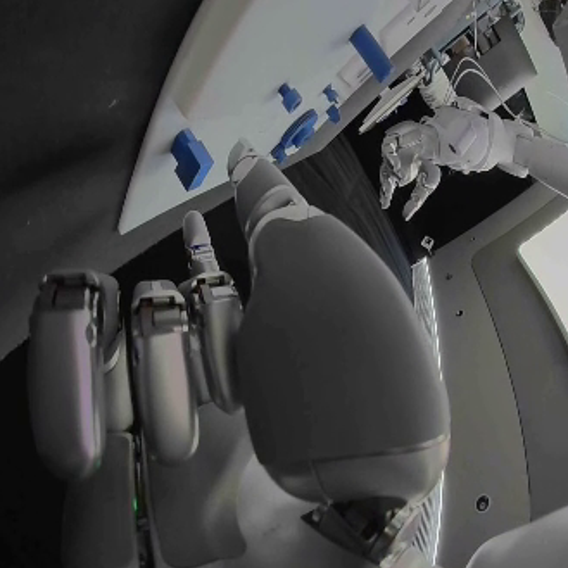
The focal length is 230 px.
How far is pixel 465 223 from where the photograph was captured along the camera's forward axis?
2667mm

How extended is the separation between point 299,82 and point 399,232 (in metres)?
3.348

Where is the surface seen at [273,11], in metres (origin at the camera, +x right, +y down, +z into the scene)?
(-0.002, -0.089, 0.069)

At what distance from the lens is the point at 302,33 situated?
9.6 centimetres

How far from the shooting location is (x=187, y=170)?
0.123m

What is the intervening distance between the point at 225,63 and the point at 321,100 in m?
0.243

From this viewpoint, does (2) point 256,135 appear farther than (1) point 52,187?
Yes

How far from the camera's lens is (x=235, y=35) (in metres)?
0.069

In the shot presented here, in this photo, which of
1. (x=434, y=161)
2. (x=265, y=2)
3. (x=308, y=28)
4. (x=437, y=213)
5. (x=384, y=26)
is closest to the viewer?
(x=265, y=2)

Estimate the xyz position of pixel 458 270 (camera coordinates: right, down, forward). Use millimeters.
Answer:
(2099, -88, 2381)

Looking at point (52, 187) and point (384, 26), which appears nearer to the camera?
point (52, 187)

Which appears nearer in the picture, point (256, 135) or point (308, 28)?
point (308, 28)

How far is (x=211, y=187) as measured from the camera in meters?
0.252

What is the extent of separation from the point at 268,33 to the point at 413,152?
0.357m

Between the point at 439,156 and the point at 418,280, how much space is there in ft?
9.758

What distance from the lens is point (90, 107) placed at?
64mm

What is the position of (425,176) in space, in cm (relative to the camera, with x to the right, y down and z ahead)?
(24.1, -13.7, 33.6)

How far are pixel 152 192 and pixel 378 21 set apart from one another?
9.67 inches

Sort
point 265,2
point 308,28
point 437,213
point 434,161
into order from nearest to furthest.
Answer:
point 265,2 < point 308,28 < point 434,161 < point 437,213

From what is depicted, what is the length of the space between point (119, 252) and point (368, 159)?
3.079 meters

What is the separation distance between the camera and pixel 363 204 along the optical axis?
2.375 meters

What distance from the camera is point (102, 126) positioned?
7.7 cm

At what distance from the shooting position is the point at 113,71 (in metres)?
0.060
